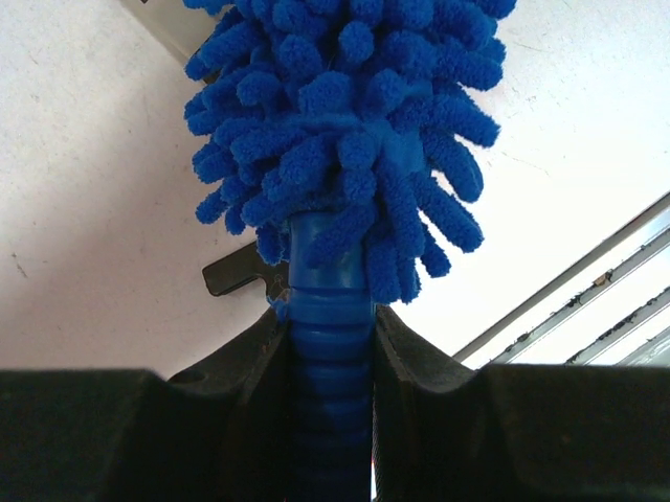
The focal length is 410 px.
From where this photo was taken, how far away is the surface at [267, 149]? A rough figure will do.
About 10 centimetres from the camera.
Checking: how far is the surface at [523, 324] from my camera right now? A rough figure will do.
25 centimetres, roughly.
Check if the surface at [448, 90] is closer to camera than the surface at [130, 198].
yes
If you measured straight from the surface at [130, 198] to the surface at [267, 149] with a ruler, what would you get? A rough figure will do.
19 centimetres
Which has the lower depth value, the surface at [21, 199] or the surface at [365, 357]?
Pretty sure it's the surface at [365, 357].
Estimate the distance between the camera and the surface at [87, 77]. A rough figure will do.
About 25 centimetres from the camera.
